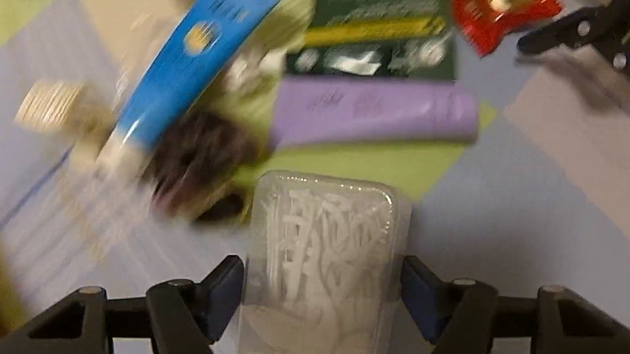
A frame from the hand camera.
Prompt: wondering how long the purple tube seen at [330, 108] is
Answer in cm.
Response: 10.8 centimeters

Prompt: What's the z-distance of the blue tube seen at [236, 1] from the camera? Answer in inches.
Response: 8.6 inches

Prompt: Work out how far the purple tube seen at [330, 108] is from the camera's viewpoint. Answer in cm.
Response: 21.3 centimeters

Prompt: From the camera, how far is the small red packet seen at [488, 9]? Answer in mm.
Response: 230 millimeters

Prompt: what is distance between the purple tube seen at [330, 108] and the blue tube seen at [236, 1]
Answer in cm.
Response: 8.3 centimeters

